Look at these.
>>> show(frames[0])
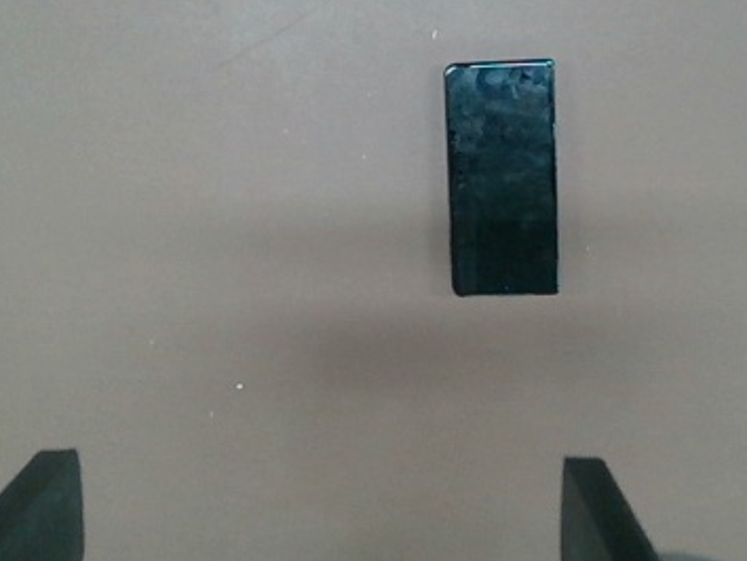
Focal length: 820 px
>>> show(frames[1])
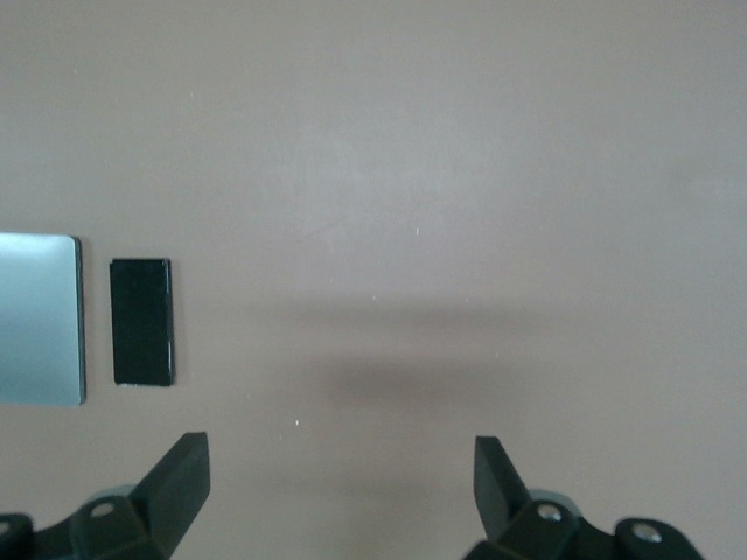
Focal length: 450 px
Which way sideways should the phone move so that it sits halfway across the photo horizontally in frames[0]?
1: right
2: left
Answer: 2
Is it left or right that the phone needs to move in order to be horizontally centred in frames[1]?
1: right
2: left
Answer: 1
